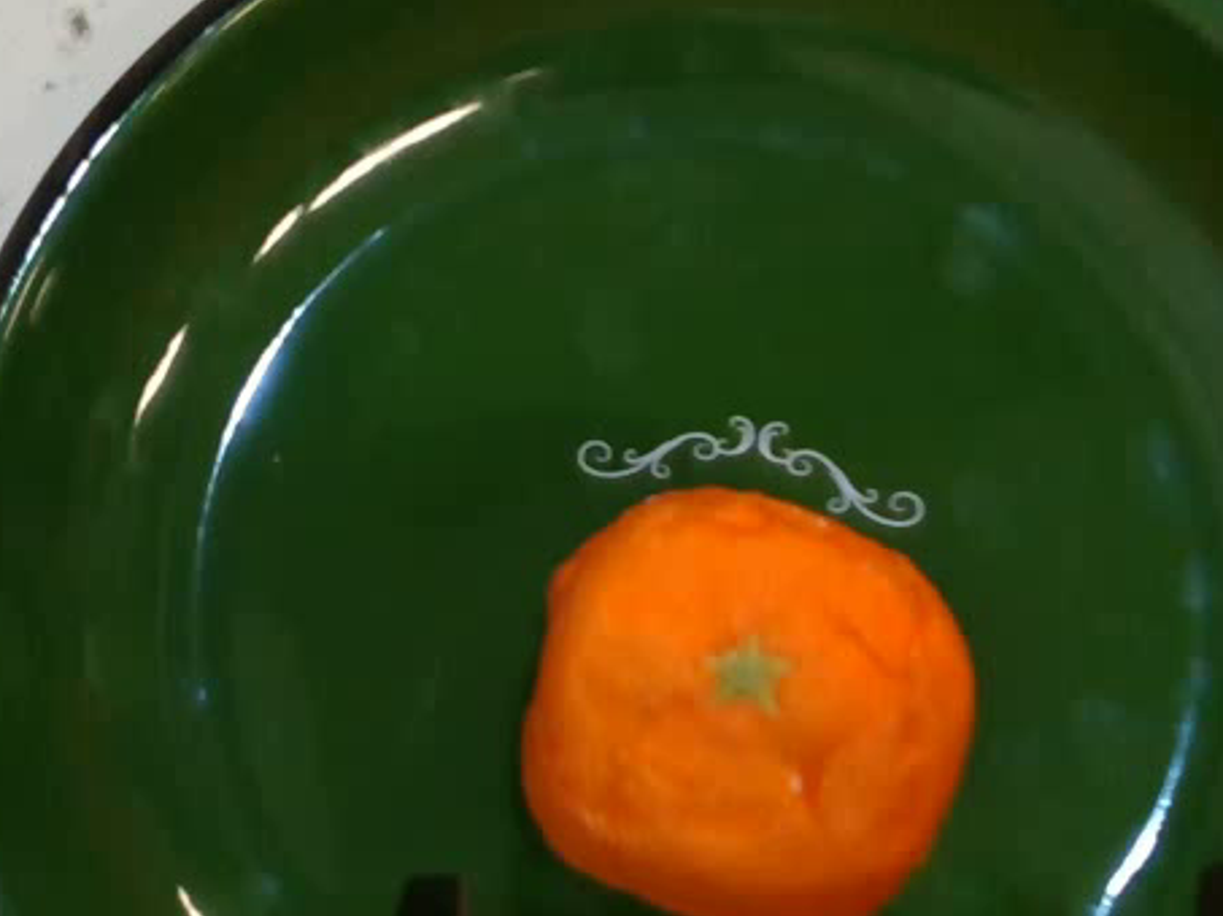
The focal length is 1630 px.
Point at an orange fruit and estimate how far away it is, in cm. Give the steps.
Location: (746, 736)
Endpoints: (545, 646), (957, 783)
Apparent size = √((957 - 545)² + (783 - 646)²) = 434 px
Actual size ≈ 5.6 cm
Depth = focal length × actual size / apparent size = 1630 × 5.6 / 434 = 21.0 cm
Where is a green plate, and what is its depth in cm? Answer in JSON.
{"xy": [398, 282], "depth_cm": 26.7}
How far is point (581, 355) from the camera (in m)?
0.265
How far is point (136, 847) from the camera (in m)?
0.249
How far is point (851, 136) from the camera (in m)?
0.265
